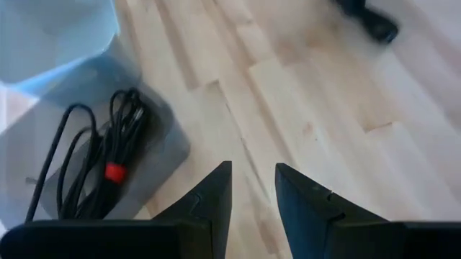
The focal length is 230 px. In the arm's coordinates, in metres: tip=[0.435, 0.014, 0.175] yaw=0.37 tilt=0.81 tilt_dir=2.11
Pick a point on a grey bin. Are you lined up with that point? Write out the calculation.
Grey bin: pixel (155, 155)
Going straight down, the gripper lands at: (268, 212)
Gap right in the picture ≈ -0.132 m
Gap up in the picture ≈ 0.068 m
Picture right, in the arm's axes = (cos(yaw), sin(yaw)) = (cos(0.37), sin(0.37)) = (0.932, 0.362)
Picture up, in the arm's axes = (-sin(yaw), cos(yaw)) = (-0.362, 0.932)
Move = gap right × picture right + gap up × picture up = -0.132 × (0.932, 0.362) + 0.068 × (-0.362, 0.932) = (-0.148, 0.016) m
Goal = tip + move = (0.435, 0.014) + (-0.148, 0.016) = (0.287, 0.030) m
Length of the move = √((-0.148)² + 0.016²) = 0.149 m
Lined up (within 0.02 m)? 0.149 ≥ 0.02, so no
